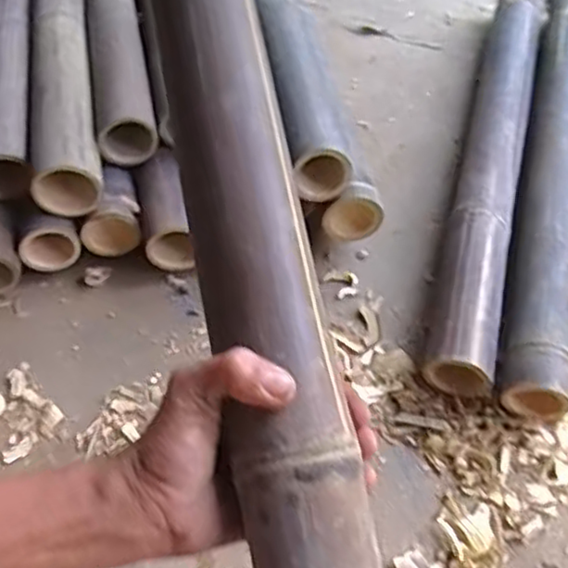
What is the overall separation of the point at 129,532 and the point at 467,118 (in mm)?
637

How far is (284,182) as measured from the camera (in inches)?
13.67

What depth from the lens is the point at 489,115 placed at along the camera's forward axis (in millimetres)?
746

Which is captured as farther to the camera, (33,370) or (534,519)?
(33,370)

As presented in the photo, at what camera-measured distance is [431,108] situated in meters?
0.83

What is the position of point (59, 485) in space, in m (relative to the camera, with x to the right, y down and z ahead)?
(-0.103, 0.093, 0.320)

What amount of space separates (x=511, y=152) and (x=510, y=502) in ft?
1.15

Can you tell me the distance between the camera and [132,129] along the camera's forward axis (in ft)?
2.23

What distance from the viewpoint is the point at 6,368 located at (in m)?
0.65

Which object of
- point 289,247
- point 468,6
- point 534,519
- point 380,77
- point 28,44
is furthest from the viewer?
point 468,6

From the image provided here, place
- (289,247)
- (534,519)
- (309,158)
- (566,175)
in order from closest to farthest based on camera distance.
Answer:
(289,247) < (534,519) < (309,158) < (566,175)

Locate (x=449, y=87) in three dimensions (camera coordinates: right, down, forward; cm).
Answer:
(20.4, -24.1, 84.6)

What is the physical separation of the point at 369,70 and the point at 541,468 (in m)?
0.53

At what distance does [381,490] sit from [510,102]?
0.44 m

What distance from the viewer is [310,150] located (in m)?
0.62

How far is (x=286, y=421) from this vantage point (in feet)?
1.02

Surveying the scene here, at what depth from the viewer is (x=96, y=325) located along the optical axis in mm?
674

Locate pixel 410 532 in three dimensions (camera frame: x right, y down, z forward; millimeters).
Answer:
(99, 196, 550)

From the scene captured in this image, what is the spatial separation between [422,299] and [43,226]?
14.71 inches

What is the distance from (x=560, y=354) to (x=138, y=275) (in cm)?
40.5

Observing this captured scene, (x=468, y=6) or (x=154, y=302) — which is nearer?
(x=154, y=302)

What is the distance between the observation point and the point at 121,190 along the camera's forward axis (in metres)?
0.71
